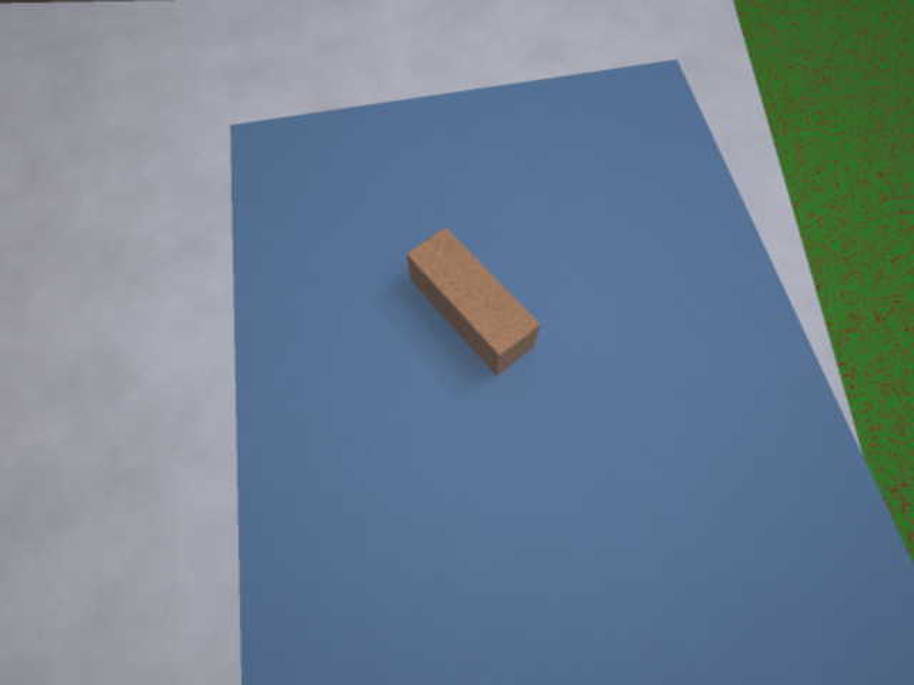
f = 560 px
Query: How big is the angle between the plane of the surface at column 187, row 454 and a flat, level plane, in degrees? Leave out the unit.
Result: 0
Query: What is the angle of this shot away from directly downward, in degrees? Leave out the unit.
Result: 23
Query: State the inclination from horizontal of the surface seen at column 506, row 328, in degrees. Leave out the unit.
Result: 0
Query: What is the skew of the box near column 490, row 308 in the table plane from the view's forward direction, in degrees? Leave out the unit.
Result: 36
